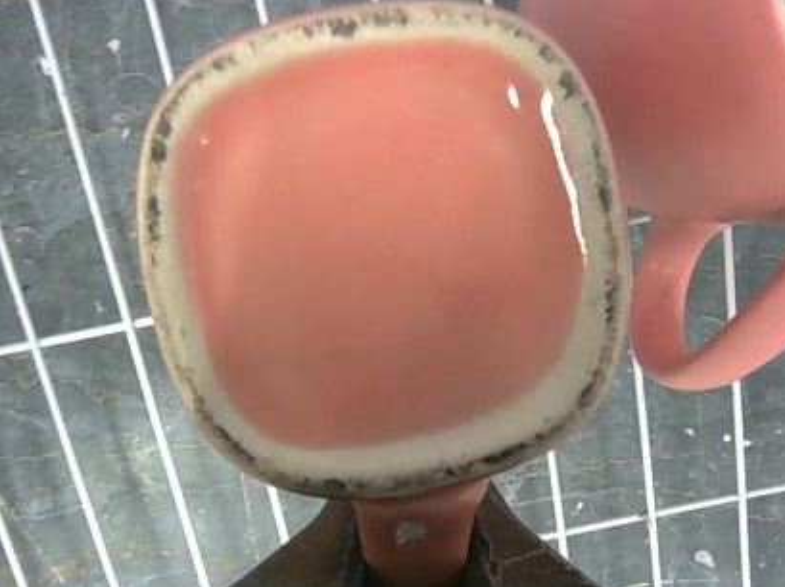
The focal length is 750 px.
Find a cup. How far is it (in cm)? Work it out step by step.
Location: (386, 271)
Edge pixels: (223, 453), (584, 84)
Span in the image = √((584 - 223)² + (453 - 84)²) = 516 px
Real span ≈ 4.7 cm
Depth = focal length · real span / span in the image = 750 · 4.7 / 516 = 6.8 cm
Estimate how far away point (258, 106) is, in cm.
6.4
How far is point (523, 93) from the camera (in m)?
0.065
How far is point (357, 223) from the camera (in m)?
0.066
